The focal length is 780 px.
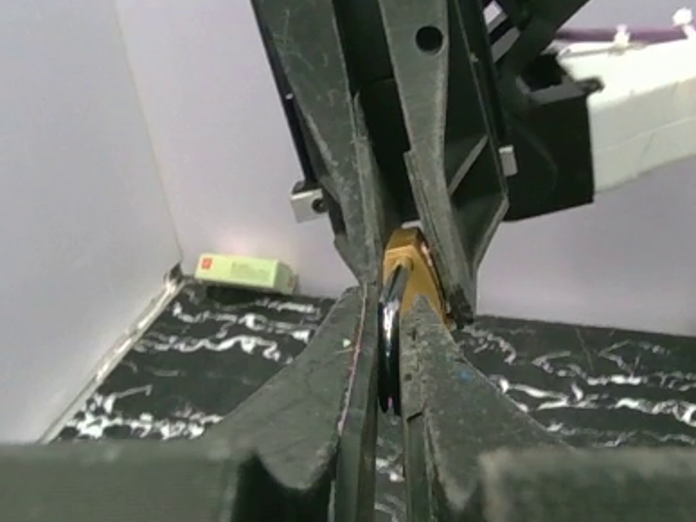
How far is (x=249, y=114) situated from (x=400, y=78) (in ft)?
2.37

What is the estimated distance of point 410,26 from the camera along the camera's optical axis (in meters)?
0.21

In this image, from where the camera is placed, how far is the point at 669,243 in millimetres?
812

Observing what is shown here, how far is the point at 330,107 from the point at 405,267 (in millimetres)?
61

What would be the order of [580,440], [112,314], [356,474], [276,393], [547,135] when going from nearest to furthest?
[356,474], [276,393], [547,135], [580,440], [112,314]

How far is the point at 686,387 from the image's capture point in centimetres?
76.4

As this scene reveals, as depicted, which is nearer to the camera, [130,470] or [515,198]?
[130,470]

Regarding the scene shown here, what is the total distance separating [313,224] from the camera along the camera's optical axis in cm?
96.1

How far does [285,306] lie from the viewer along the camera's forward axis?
0.97m

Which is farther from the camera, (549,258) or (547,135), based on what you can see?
(549,258)

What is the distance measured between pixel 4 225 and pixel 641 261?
0.66 metres

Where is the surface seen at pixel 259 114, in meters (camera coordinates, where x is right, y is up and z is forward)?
(-0.101, 0.171, 0.905)

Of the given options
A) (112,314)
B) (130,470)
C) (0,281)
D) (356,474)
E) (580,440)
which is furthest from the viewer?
(112,314)

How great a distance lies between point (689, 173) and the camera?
763 mm

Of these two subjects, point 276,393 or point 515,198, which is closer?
point 276,393

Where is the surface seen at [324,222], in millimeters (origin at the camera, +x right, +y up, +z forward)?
(-27, 48, 952)

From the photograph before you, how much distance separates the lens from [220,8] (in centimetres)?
84.7

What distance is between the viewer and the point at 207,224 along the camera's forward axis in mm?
1030

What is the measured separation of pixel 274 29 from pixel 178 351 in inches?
29.18

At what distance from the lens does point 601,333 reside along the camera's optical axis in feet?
2.79

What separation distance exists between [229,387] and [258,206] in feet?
0.78

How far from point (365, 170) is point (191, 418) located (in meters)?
0.67

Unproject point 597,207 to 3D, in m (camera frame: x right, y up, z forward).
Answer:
(0.270, 0.057, 0.821)
